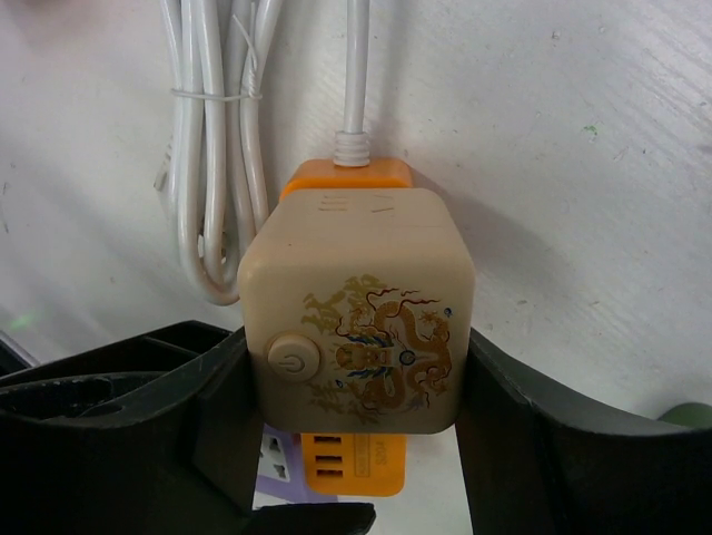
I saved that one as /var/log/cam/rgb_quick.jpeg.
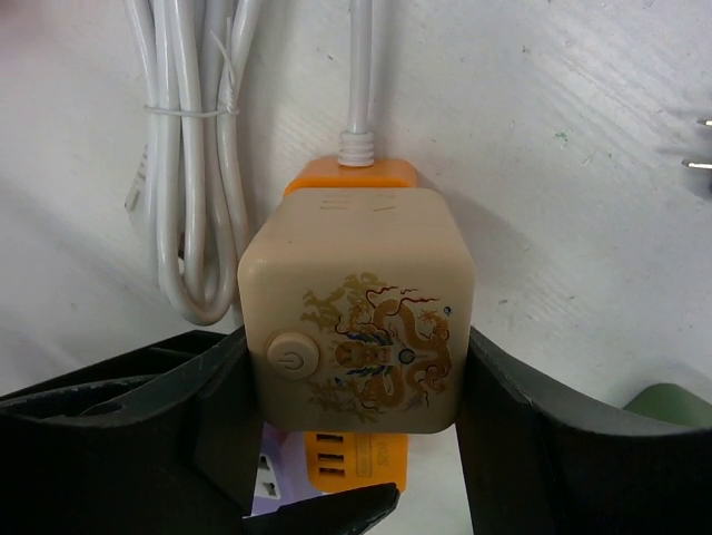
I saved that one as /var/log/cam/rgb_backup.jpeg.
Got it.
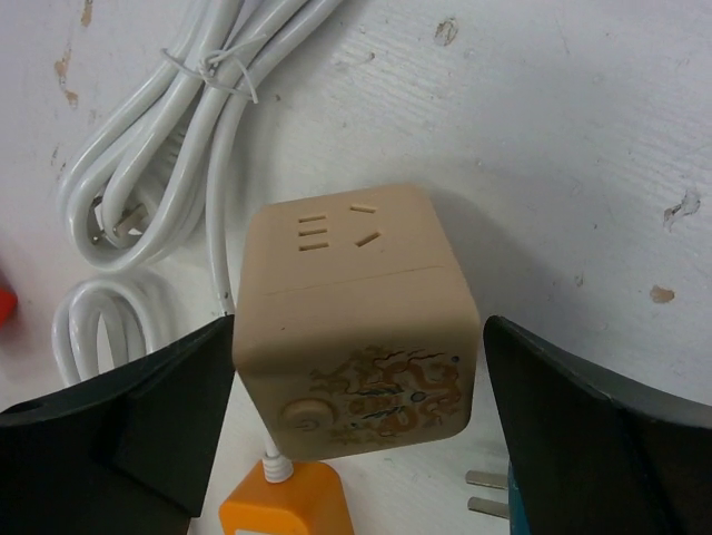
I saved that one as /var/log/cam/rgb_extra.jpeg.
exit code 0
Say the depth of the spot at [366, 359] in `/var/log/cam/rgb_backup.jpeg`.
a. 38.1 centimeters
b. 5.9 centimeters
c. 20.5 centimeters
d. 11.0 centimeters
d
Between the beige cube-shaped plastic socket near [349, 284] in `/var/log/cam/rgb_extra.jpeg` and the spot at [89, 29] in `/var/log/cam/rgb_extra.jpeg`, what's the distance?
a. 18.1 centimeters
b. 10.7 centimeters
a
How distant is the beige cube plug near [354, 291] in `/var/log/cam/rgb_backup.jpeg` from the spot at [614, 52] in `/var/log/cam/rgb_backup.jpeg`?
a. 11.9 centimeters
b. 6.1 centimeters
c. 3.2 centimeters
a
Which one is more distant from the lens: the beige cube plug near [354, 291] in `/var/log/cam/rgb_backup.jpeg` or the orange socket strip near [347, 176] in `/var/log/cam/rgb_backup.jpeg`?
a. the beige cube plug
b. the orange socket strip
b
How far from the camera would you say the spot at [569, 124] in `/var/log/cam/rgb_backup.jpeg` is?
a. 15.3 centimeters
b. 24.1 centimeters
a
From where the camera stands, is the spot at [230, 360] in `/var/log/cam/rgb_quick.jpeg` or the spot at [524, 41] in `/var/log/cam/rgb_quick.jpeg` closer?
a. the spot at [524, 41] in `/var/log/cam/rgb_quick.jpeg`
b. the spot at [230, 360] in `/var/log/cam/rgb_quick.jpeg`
b
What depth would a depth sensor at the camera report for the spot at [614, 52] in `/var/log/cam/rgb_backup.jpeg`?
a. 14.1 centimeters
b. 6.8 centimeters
a
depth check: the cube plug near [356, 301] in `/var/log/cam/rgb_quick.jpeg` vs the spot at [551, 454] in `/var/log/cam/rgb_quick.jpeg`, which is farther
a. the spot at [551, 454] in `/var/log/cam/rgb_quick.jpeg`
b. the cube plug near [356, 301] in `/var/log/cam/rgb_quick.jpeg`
b
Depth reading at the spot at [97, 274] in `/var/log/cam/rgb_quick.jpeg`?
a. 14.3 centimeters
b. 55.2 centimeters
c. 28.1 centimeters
c
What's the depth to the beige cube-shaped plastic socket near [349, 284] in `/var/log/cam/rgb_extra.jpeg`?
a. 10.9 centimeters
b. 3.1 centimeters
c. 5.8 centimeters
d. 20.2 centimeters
a
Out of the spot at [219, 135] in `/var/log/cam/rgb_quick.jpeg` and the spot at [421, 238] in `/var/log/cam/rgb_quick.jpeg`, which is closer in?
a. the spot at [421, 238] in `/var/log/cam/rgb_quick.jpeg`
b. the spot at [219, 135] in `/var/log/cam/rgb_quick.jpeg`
a
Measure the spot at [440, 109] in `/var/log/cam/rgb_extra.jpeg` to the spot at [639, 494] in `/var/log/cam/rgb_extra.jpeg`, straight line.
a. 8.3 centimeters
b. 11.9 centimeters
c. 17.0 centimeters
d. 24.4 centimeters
b
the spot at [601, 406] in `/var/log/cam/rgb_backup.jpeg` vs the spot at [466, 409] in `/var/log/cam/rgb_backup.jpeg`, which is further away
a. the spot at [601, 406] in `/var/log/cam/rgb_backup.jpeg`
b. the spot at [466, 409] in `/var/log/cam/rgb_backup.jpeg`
b
